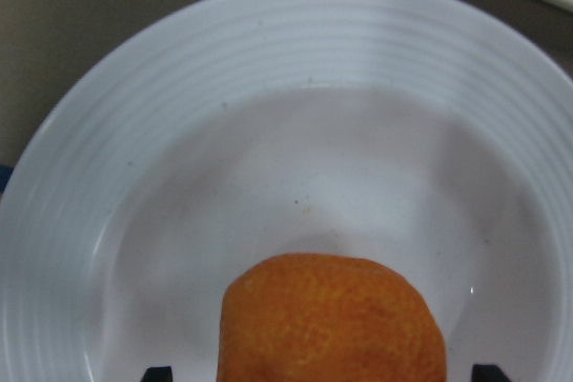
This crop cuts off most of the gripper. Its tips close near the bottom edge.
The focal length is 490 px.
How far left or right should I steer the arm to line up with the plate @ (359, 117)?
Right: 1.4 cm.
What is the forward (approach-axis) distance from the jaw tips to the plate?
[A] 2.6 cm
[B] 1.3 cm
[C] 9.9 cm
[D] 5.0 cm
[B] 1.3 cm
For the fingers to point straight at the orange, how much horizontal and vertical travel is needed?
Right: 0.2 cm, then up: 1.9 cm.
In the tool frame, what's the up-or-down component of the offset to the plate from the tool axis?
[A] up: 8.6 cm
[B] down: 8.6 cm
[A] up: 8.6 cm
